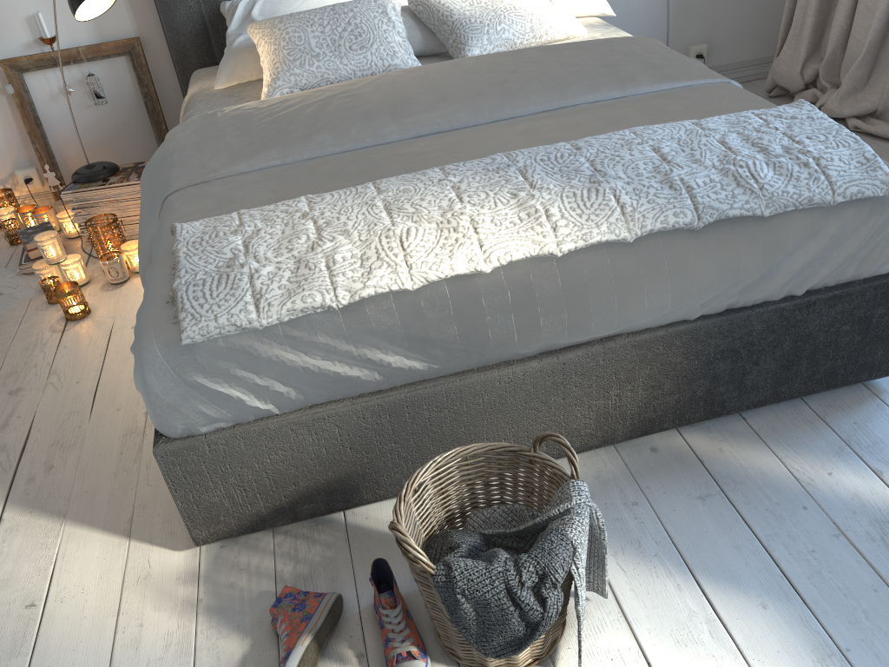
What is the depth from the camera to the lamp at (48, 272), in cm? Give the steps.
Opposite edges: (32, 264), (65, 280)
Actual size parallel to the image plane ~ 12.8 cm
Size in the image = sqrt((65 - 32)**2 + (280 - 264)**2) = 37 px
Focal length ~ 770 px
Distance = focal length * actual size / size in the image = 770 * 12.8 / 37 = 266.4 cm
